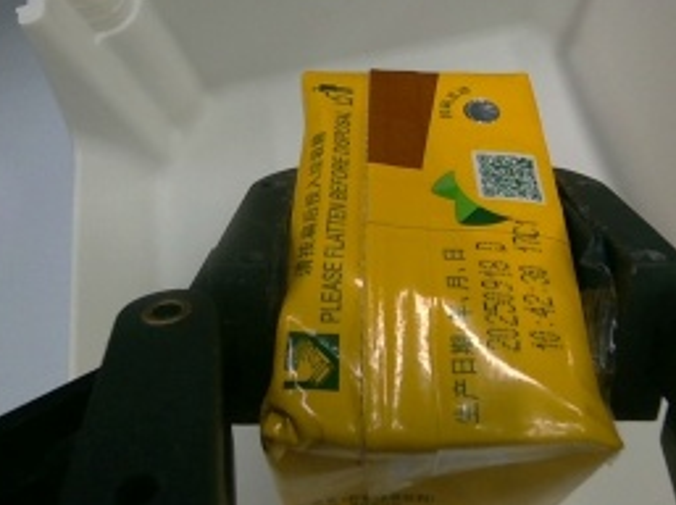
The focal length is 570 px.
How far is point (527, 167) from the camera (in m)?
0.089
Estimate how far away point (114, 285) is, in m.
0.190
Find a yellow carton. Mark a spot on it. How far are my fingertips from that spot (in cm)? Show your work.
Where the fingertips would meet: pixel (436, 230), depth ≈ 11.2 cm
Yellow carton: pixel (435, 414), depth ≈ 6.9 cm
Forward = object depth - fingertip depth = 6.9 - 11.2 = -4.3 cm
Right of the fingertips ≈ -0.3 cm
Down from the fingertips ≈ 2.0 cm
Straight-line distance = √(forward² + right² + down²) = √((-4.3)² + (-0.3)² + 2.0²) = 4.8 cm
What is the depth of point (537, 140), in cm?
9.2
